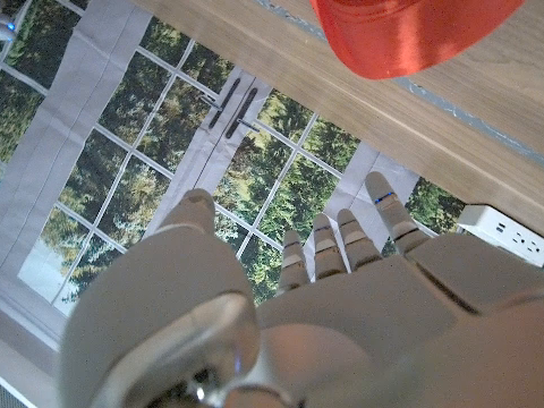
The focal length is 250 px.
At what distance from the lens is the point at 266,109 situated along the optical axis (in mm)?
584

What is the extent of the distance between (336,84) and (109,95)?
0.557m

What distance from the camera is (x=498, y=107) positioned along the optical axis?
23.4 cm

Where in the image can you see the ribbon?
(411, 33)

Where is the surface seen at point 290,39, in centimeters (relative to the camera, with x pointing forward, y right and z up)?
(35.5, 2.8, 21.0)

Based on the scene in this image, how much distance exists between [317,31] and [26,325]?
87.4cm

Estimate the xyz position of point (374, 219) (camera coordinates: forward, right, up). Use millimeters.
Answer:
(543, 231, -32)

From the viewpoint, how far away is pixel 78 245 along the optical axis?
2.127 ft

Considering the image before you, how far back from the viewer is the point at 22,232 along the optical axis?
0.677 m

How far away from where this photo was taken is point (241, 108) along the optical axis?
592mm

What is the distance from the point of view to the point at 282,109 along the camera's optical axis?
580 mm

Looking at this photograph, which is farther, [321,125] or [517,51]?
[321,125]

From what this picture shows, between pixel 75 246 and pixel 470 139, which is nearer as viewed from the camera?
pixel 470 139

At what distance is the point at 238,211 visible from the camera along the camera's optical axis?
1.908 feet

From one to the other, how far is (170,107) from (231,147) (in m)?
0.174

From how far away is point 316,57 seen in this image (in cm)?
35.7

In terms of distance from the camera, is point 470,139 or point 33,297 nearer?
point 470,139

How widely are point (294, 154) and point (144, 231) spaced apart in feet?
1.270
